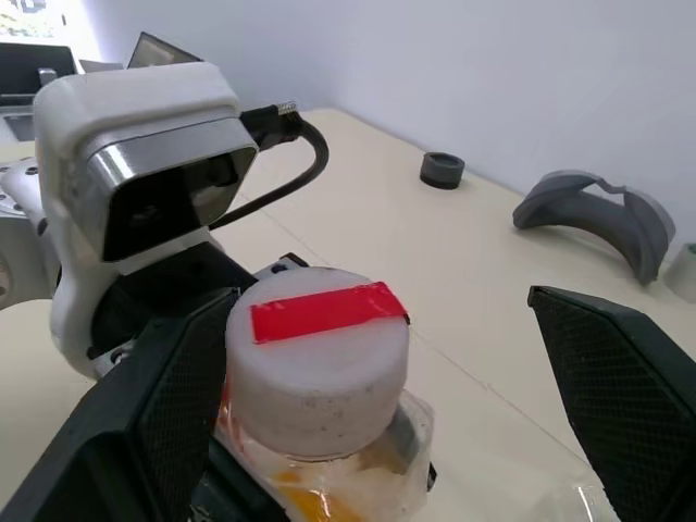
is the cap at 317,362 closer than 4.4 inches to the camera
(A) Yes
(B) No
A
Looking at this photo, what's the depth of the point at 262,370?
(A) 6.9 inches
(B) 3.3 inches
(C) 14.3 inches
B
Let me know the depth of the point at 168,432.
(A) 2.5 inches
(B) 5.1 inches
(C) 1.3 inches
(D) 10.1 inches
A
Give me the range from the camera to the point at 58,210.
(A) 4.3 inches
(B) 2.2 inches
A
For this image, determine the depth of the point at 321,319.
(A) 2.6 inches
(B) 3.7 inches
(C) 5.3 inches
B
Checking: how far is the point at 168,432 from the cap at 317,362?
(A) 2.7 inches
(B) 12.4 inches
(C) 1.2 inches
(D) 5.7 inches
C
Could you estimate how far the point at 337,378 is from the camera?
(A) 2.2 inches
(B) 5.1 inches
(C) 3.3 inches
C
